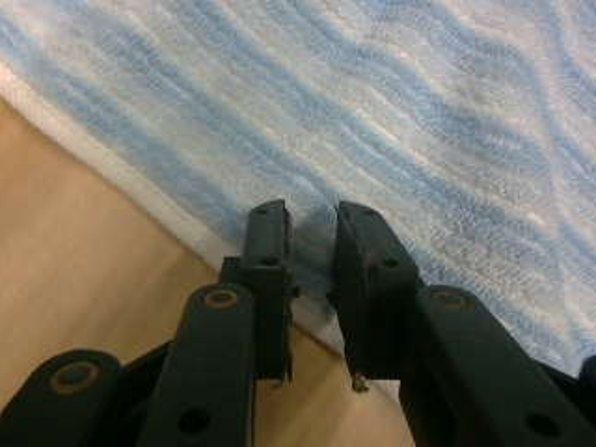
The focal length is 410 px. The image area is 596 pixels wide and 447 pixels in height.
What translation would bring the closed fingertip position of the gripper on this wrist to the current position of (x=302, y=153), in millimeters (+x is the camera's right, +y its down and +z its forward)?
(-1, -29, 8)

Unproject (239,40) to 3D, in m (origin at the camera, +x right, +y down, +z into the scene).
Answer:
(-0.018, -0.056, 0.123)

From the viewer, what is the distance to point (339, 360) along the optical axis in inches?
4.64

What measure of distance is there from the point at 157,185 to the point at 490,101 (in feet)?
0.342

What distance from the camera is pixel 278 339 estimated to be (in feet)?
0.258

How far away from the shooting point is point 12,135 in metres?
0.113

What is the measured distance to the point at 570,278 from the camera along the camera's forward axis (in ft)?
0.370

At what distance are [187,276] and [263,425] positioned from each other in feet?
0.155

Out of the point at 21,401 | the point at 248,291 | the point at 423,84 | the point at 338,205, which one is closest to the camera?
the point at 21,401

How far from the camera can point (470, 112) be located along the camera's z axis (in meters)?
0.127

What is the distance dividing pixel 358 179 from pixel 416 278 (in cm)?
4.0

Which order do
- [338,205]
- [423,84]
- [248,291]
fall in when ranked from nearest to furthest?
[248,291] < [338,205] < [423,84]

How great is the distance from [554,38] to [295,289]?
0.373 ft

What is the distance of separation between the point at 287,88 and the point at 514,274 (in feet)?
0.267

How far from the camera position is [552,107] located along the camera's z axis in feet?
0.425

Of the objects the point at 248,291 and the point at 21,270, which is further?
the point at 21,270

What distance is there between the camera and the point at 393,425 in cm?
11.1

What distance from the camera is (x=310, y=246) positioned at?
0.106 meters

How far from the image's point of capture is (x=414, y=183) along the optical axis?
11.1 centimetres

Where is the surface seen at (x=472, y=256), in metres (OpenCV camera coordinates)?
(0.044, 0.008, 0.106)

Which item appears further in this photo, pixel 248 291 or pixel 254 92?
pixel 254 92

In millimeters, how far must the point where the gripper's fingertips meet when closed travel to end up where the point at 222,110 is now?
50

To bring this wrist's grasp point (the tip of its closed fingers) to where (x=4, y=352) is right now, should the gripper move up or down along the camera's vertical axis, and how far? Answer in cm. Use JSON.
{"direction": "down", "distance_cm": 2.9}

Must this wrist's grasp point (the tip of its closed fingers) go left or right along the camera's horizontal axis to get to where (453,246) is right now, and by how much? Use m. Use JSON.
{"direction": "right", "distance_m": 0.037}

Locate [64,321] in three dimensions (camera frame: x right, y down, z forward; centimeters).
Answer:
(-6.6, 2.8, 10.9)

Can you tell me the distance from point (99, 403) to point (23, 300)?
0.254 ft

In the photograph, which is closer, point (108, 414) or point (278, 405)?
point (108, 414)
